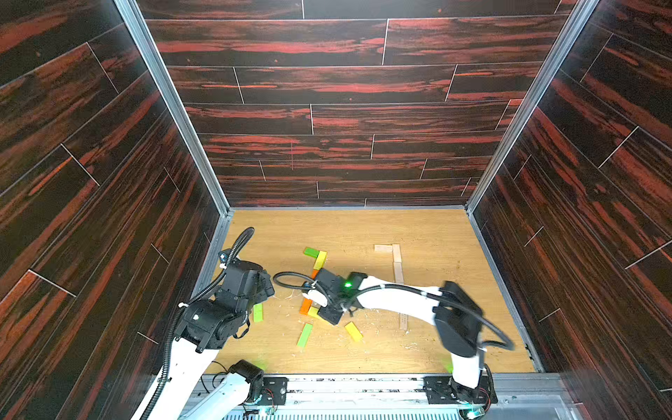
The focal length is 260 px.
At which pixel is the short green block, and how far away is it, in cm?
(309, 251), 106.8 cm
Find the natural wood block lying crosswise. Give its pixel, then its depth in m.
(378, 248), 1.063 m
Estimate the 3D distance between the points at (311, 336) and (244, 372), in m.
0.252
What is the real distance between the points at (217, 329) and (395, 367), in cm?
59.1
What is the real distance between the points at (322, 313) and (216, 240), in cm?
68.6
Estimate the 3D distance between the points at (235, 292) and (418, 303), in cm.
35.0
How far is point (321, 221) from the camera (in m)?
1.181
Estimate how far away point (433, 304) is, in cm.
48.4
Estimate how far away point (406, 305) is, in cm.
51.2
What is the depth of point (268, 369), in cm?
79.7
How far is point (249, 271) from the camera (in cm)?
49.6
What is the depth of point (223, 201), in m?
1.192
